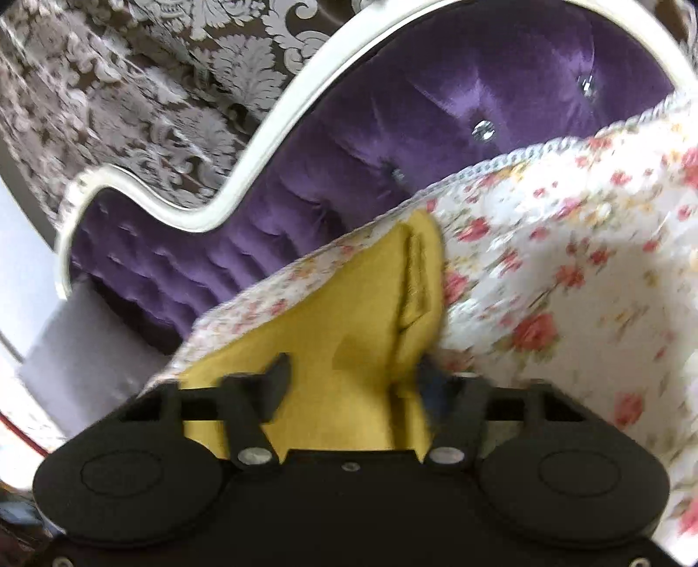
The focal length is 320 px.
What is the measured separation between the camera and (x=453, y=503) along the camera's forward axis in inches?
1.72

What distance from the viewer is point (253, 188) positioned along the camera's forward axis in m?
0.427

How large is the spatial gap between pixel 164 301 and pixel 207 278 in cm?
19.5

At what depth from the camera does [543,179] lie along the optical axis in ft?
0.631

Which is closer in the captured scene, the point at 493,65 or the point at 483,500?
the point at 483,500

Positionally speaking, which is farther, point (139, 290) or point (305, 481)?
point (139, 290)

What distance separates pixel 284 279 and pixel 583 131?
0.372m

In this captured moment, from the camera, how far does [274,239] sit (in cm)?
45.2

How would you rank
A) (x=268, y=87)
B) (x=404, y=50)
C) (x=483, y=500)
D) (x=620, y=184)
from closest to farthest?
(x=483, y=500) < (x=620, y=184) < (x=404, y=50) < (x=268, y=87)

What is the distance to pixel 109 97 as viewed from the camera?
0.421 metres

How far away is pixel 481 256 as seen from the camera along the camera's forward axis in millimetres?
190

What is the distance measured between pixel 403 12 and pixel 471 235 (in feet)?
0.705

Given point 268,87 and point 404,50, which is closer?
point 404,50

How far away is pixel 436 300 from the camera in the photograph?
0.579 ft

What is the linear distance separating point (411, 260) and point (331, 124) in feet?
0.609

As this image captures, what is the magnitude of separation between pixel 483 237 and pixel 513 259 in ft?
0.112

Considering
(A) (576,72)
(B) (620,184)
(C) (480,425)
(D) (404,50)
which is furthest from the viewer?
(D) (404,50)

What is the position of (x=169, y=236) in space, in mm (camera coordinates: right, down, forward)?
(-391, -107, 621)

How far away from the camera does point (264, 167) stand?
40.3cm

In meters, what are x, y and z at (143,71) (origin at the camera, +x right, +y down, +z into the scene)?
(-0.313, -0.325, 0.336)

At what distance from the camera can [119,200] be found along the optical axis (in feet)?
2.002

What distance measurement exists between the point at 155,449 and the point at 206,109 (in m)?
0.484

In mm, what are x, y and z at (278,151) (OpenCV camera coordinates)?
(-90, -166, 371)
